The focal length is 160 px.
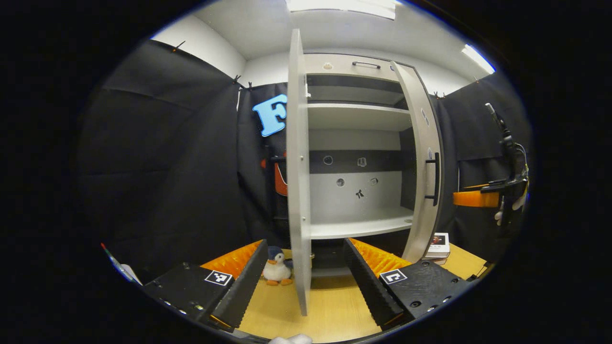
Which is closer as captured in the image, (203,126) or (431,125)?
(431,125)

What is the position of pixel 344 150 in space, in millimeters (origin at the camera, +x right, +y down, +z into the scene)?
(161, -127, 679)

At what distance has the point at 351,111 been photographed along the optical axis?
446 mm

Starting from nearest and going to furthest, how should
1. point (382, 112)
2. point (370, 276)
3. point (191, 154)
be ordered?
point (370, 276) < point (382, 112) < point (191, 154)

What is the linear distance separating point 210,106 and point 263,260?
35.77 inches

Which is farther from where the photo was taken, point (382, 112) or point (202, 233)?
point (202, 233)

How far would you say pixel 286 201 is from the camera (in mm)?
1032

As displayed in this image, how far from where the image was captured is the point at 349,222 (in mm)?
556

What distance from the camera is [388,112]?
17.11 inches

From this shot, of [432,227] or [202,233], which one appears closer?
[432,227]

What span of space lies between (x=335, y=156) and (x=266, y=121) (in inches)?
23.55

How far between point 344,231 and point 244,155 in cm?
83.0

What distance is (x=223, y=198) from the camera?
0.819 metres

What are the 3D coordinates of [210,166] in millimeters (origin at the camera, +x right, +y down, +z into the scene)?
(-541, -50, 721)

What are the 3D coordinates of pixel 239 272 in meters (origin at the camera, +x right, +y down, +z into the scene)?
(-0.051, 0.081, 0.083)

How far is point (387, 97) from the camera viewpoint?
55.0 cm

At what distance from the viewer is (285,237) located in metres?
1.074

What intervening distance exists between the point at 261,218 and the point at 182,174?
66.4cm

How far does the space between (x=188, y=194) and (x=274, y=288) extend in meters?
0.649

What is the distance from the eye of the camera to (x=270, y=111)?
0.969 metres

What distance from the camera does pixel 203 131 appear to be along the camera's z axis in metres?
0.654

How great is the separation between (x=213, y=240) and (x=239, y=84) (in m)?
1.190

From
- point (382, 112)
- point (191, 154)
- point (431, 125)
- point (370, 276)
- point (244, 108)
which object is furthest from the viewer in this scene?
point (244, 108)
